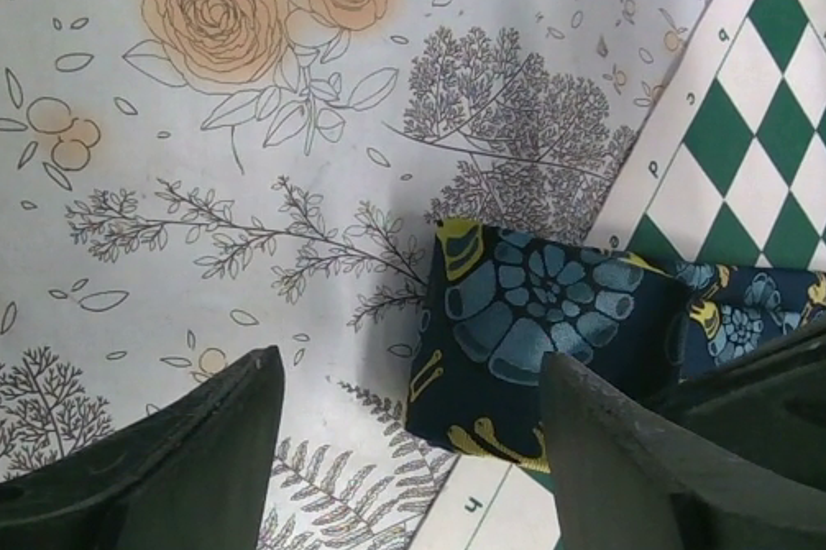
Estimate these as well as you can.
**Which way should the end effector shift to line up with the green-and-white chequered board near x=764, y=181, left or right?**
Right.

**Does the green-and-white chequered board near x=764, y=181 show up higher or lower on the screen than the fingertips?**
Higher.

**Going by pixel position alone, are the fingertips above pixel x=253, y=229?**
No.

